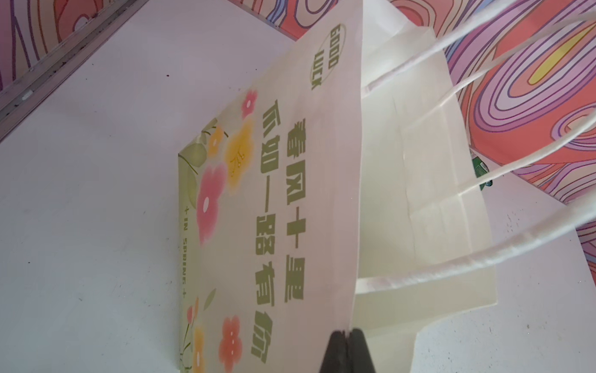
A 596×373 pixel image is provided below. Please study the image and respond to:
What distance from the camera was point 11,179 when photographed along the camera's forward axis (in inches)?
12.45

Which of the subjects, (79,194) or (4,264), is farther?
(79,194)

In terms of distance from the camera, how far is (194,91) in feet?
1.434

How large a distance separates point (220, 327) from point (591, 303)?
2.808 ft

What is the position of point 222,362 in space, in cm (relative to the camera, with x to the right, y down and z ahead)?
(-4.3, 9.8, 17.9)

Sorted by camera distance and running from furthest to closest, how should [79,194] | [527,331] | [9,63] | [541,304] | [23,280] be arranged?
[541,304] → [527,331] → [9,63] → [79,194] → [23,280]

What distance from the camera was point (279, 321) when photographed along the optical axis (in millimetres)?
128

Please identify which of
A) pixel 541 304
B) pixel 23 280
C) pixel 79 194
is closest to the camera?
pixel 23 280

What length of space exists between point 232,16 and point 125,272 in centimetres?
43.6

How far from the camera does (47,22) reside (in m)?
0.414

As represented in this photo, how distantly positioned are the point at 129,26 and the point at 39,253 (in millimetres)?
308

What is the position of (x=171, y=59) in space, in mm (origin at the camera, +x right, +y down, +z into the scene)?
(-179, -172, 448)

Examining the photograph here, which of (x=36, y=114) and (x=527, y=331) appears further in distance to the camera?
(x=527, y=331)

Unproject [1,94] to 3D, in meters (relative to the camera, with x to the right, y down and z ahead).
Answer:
(-0.344, -0.101, 0.392)

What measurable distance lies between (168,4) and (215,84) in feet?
0.514

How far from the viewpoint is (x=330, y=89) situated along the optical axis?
5.09 inches

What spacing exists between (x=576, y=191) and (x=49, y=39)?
1205mm

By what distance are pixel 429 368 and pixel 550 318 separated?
13.65 inches

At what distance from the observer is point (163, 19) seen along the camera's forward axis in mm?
475

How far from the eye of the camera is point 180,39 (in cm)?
47.1

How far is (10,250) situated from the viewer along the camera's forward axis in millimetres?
291

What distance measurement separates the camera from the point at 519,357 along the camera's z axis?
43.5cm

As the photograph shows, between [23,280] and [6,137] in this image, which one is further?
[6,137]
